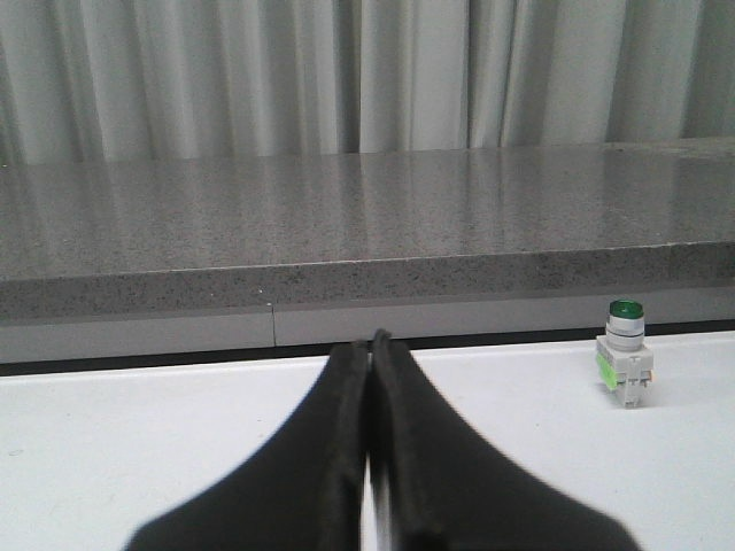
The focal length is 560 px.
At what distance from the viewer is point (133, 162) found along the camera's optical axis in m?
1.101

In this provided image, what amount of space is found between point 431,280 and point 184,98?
0.764 meters

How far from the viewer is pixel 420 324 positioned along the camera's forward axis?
1.781 feet

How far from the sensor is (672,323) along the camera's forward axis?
0.559m

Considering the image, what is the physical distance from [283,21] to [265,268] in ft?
2.388

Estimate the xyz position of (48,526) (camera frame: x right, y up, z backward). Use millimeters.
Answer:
(-199, -172, -353)

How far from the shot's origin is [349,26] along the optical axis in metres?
1.084

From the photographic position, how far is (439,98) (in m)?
1.104

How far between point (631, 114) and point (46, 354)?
46.27 inches

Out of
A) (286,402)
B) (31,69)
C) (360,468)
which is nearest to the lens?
(360,468)

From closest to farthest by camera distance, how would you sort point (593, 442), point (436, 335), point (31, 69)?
point (593, 442)
point (436, 335)
point (31, 69)

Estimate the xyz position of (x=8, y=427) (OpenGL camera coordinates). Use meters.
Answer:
(-0.286, -0.141, -0.450)

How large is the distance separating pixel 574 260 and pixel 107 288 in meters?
0.424

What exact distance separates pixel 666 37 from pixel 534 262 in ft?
2.955

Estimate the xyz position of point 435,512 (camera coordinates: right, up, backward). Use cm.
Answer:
(0.7, -2.9, -6.2)

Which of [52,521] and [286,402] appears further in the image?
[286,402]

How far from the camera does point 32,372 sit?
533 mm

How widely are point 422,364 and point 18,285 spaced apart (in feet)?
1.196

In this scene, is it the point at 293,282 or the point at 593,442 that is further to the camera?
the point at 293,282

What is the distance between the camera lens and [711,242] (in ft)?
1.724

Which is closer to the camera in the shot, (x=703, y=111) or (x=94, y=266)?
(x=94, y=266)

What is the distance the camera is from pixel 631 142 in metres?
1.132

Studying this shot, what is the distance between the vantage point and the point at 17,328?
517 mm
